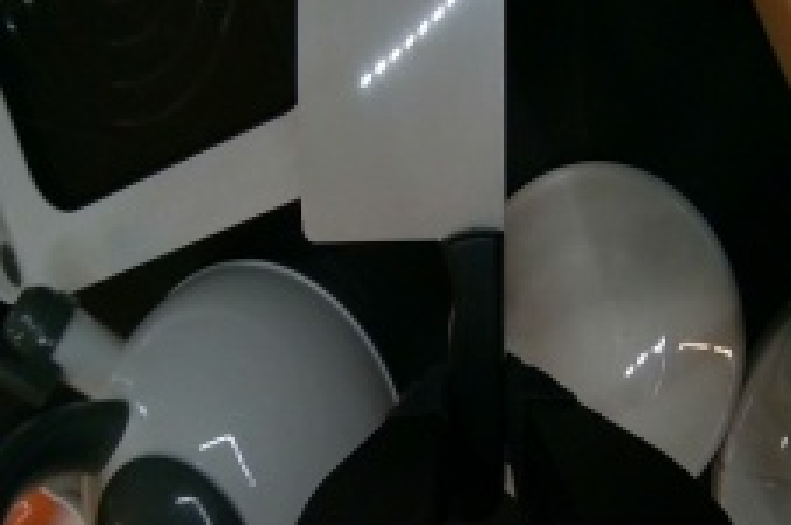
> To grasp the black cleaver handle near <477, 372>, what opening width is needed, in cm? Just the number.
1.3
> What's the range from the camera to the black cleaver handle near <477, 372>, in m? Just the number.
0.123
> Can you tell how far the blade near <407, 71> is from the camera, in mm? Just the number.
116
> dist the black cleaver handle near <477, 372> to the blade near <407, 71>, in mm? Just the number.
51
